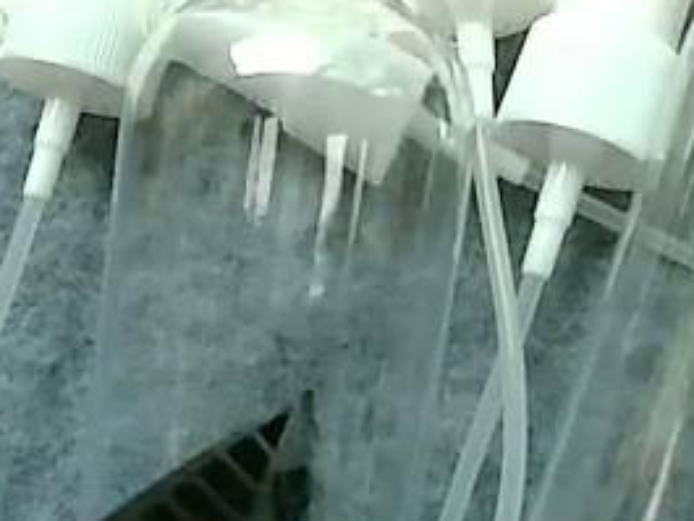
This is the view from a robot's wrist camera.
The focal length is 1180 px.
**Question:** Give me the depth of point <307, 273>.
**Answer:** 7.0 in

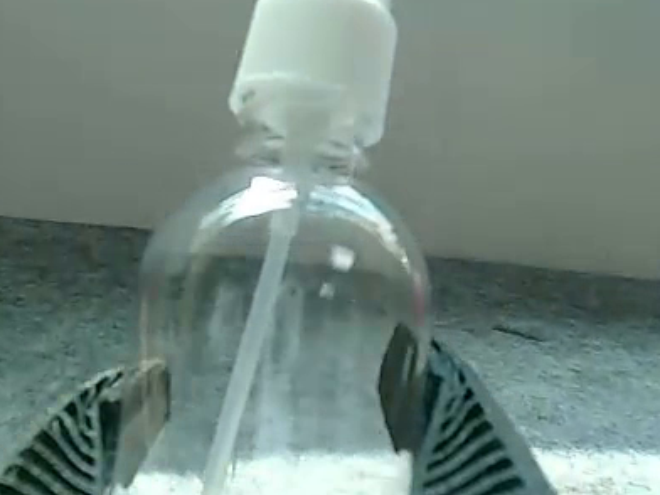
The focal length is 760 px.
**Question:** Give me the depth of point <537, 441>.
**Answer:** 9.6 in

